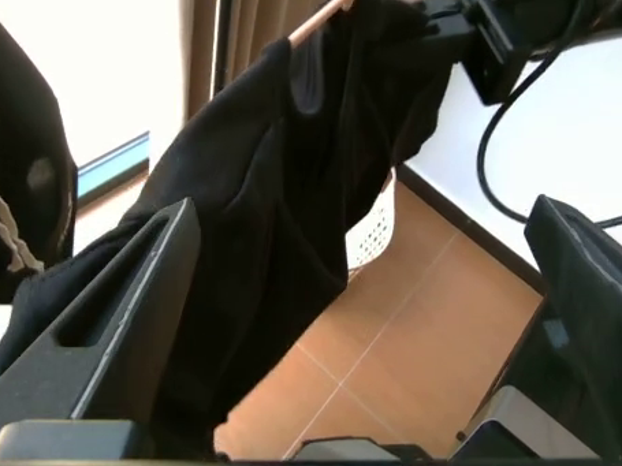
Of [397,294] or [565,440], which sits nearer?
[565,440]

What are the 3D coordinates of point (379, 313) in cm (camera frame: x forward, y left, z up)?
(152.2, -23.9, -27.9)

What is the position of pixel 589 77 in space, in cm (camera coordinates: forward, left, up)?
(124.6, -82.4, 46.1)

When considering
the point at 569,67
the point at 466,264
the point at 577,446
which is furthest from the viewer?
the point at 466,264

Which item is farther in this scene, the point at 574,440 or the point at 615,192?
the point at 615,192

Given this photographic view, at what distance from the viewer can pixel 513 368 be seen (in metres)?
0.54

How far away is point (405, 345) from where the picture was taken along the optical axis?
57.98 inches

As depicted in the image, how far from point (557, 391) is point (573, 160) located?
112.0cm

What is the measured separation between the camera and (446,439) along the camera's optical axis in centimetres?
131.2

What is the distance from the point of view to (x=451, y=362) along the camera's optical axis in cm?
147.3

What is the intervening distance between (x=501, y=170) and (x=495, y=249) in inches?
13.70

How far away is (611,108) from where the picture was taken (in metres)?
1.24

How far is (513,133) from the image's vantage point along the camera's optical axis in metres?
1.49

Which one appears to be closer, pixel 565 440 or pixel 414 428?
pixel 565 440

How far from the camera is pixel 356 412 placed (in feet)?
4.31

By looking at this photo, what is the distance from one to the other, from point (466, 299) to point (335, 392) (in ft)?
2.08

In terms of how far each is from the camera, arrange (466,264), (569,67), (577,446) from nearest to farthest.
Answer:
(577,446) → (569,67) → (466,264)

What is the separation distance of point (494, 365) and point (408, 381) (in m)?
0.34

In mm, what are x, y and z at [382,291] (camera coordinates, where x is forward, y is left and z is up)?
(1576, -257, -210)

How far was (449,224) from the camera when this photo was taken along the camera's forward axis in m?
1.83

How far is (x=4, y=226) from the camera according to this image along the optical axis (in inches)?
17.20

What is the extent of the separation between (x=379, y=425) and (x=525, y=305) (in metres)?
0.79

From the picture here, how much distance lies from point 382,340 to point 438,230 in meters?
0.57
